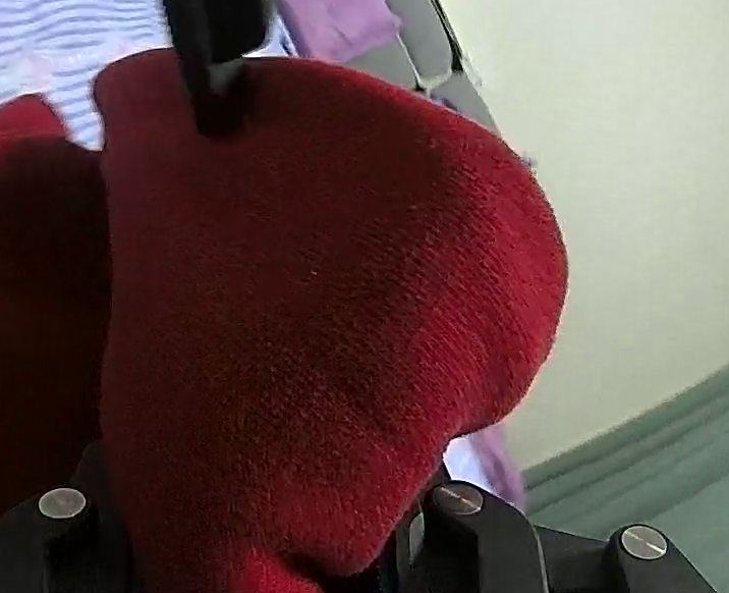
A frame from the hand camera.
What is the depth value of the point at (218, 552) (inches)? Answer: Estimated at 2.6 inches.
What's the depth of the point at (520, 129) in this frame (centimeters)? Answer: I'd say 211.4 centimeters.
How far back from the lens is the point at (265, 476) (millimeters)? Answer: That's 67 millimeters.
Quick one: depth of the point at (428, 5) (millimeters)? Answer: Estimated at 1808 millimeters.
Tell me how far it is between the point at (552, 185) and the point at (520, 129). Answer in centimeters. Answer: Around 23.1 centimeters, point to point.
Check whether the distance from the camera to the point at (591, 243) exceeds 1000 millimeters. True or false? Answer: True
